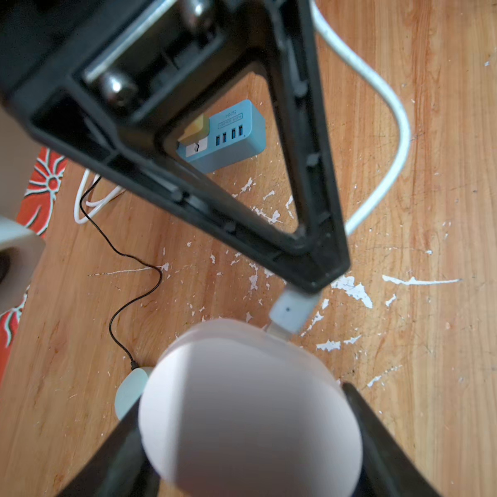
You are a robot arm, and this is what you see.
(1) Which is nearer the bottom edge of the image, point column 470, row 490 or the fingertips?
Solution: point column 470, row 490
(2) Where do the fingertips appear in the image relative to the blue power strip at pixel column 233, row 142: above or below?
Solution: below
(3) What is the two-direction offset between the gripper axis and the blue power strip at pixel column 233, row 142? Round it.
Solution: 2 cm left, 4 cm up
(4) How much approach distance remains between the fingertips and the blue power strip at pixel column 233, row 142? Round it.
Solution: 26 cm
